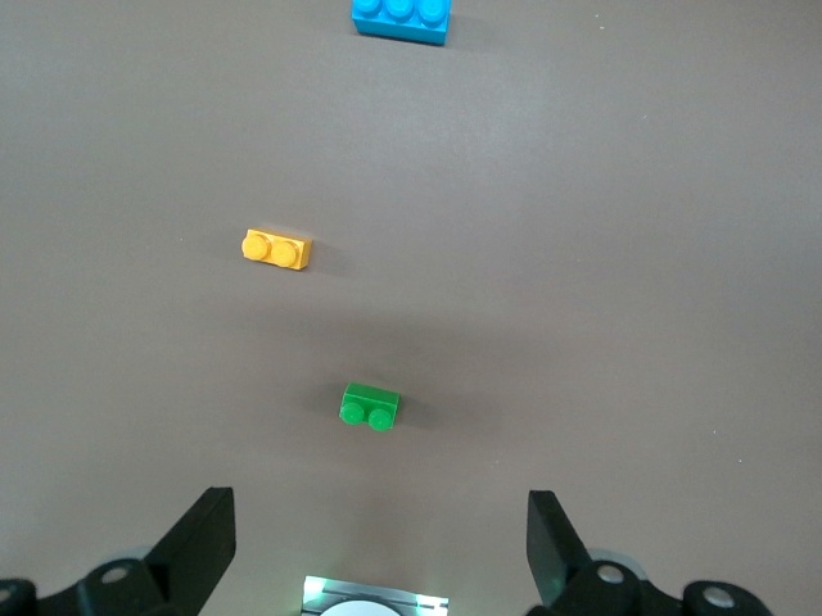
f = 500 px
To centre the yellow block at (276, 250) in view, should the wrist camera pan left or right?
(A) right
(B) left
(B)
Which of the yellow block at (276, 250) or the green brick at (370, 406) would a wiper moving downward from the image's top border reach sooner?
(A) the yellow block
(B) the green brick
(A)
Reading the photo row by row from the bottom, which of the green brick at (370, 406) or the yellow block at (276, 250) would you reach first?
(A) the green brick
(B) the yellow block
(A)
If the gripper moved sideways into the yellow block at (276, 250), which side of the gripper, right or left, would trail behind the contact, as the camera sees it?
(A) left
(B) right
(B)
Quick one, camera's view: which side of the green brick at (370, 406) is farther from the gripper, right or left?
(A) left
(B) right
(A)
